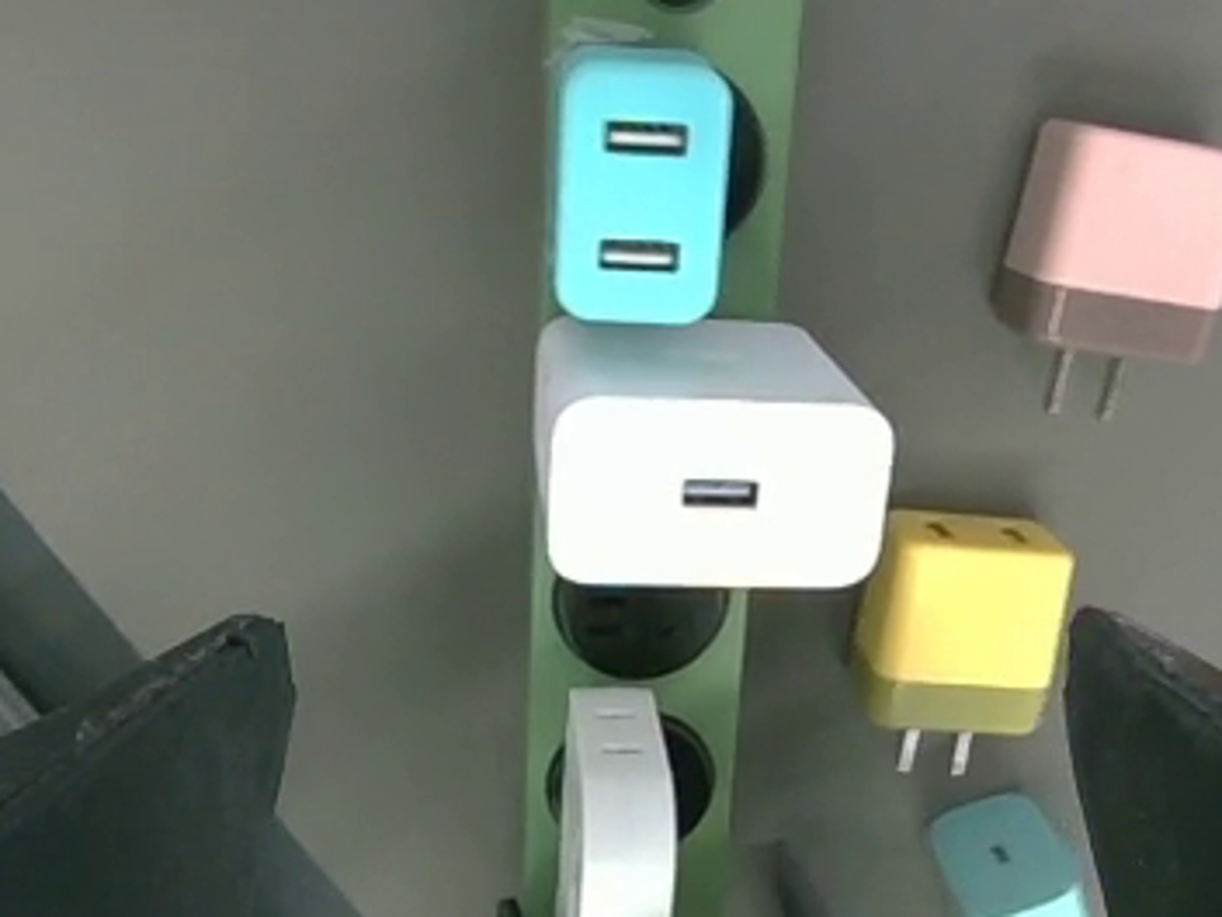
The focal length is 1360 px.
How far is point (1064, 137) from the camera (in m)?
0.28
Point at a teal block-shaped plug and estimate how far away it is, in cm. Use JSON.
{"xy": [1011, 873], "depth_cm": 31.9}
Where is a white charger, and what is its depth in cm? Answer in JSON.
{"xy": [709, 456], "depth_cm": 21.3}
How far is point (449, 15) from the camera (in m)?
0.27
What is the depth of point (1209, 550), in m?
0.33
